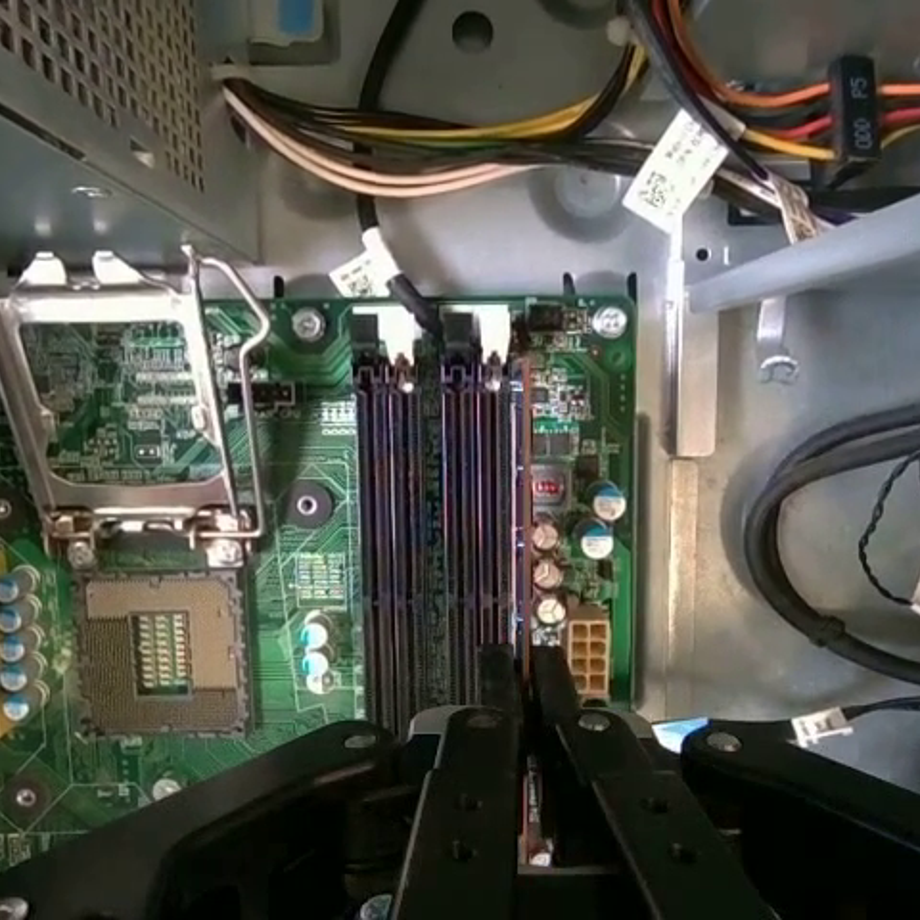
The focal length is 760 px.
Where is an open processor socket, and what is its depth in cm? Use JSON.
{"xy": [163, 654], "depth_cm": 18.9}
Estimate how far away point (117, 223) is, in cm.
13.2
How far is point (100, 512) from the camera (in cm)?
17.8
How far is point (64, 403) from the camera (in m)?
0.18
